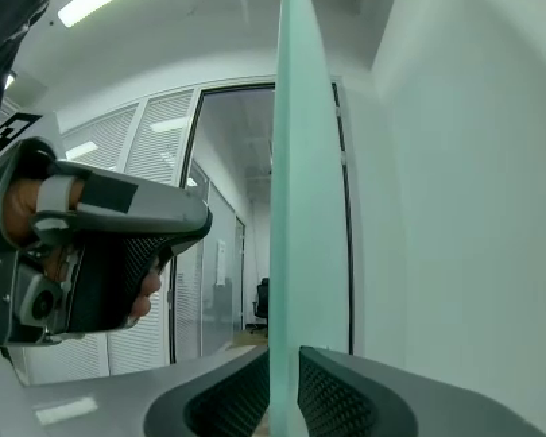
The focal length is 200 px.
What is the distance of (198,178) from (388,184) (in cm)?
189.5

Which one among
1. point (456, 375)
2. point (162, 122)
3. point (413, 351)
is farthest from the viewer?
point (162, 122)

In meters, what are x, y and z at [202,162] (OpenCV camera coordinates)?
(-0.783, -0.634, 2.244)

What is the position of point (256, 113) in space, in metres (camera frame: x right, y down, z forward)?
(-0.264, -1.634, 3.081)

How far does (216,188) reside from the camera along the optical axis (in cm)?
268.7

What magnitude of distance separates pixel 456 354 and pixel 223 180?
9.936 ft

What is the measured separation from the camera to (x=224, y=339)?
2.556 m

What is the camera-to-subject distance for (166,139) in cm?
112.6

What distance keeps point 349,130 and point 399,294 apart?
2.700 ft

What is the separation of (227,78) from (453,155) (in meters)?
1.290

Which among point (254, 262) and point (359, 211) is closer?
point (359, 211)

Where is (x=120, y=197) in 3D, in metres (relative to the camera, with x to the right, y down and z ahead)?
(-0.086, -0.014, 0.103)

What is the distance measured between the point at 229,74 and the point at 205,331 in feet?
7.718

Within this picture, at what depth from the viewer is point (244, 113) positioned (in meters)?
3.061

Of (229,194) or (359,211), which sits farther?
(229,194)

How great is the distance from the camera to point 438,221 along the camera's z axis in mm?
567

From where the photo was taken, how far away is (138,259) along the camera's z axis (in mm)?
127

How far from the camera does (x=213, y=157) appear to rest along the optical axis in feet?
8.504

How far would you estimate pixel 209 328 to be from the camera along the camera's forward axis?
2.122 m

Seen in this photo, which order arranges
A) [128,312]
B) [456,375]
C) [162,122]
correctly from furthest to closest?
[162,122], [456,375], [128,312]

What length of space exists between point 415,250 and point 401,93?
28.45 inches

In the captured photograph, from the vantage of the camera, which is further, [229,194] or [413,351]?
[229,194]

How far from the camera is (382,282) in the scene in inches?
28.91
